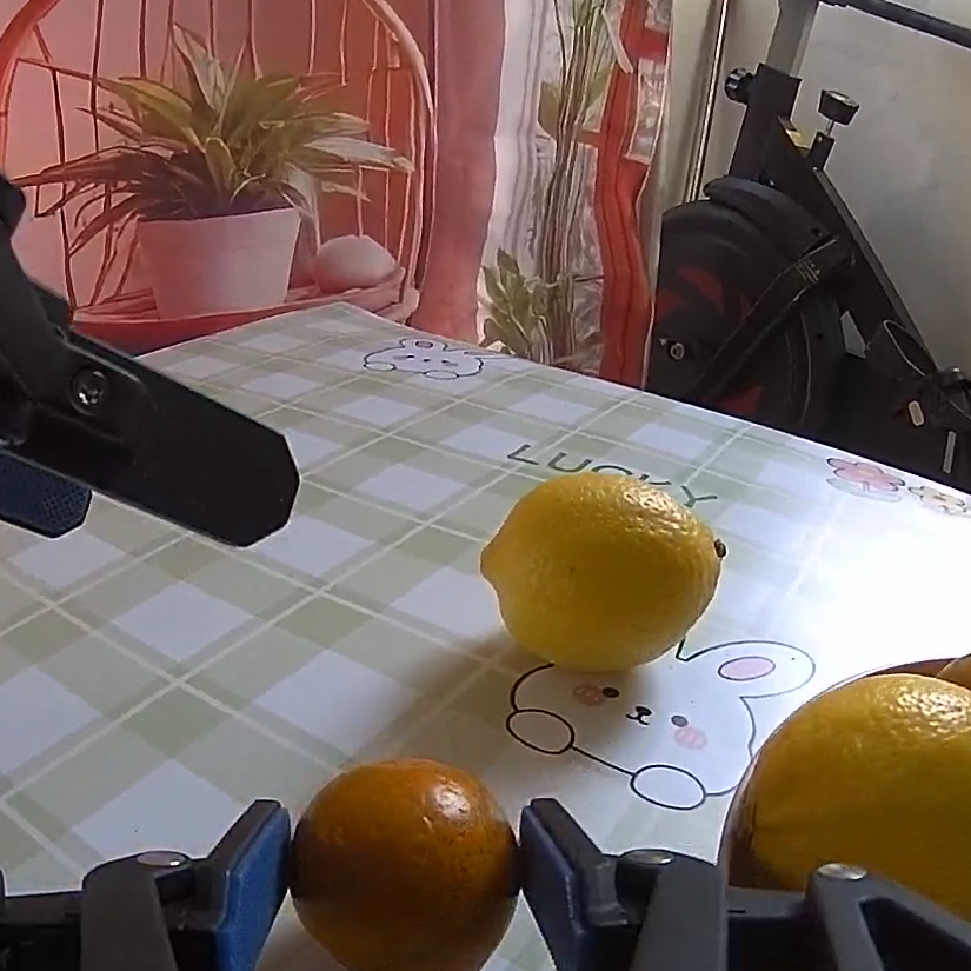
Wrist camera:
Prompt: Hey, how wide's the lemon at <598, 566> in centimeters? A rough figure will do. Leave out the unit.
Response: 5

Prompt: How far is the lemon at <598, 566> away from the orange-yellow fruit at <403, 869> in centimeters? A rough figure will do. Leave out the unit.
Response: 11

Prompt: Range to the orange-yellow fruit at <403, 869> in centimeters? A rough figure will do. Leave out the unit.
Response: 12

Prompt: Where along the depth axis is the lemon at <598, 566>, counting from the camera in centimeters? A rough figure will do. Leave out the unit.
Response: 21

